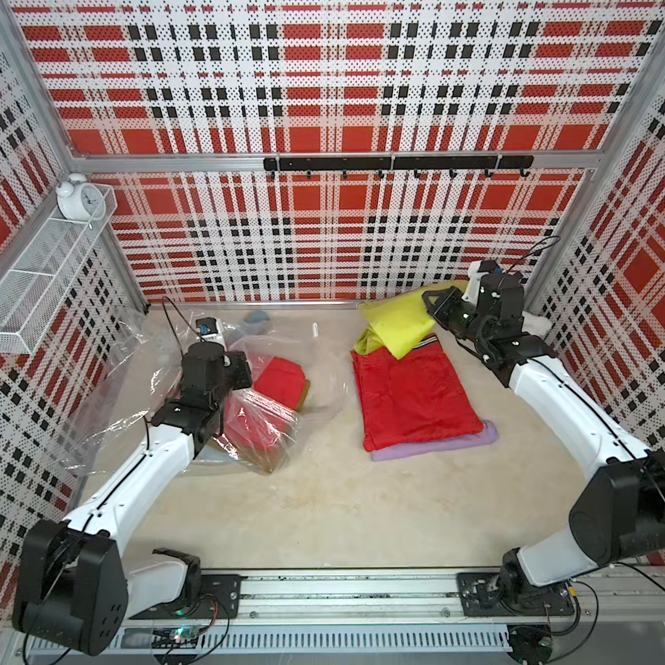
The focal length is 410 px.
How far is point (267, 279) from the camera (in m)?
1.233
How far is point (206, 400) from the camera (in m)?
0.631
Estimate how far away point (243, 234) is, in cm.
110.0
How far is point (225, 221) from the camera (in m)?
1.067
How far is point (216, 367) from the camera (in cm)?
63.9
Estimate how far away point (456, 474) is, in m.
0.910
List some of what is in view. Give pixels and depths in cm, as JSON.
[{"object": "purple folded trousers", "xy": [394, 453], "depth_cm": 90.9}, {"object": "brown folded trousers", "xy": [267, 461], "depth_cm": 83.0}, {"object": "white alarm clock", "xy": [81, 200], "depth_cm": 81.4}]
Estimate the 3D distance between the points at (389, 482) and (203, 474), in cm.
40.9
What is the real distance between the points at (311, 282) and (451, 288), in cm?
58.7
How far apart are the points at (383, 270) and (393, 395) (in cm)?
42.7
